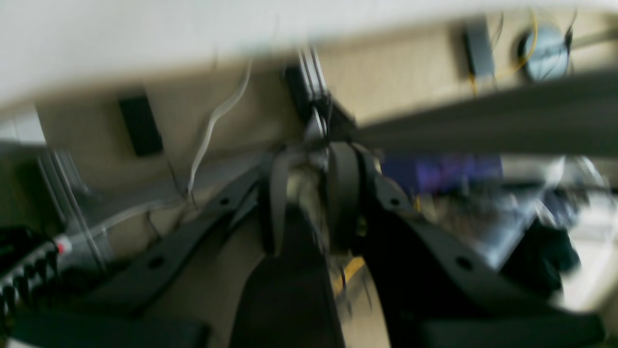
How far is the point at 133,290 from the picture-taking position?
53 mm

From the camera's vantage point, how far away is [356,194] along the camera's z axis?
0.089 metres

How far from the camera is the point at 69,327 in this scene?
0.041m

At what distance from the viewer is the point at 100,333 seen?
0.041 meters
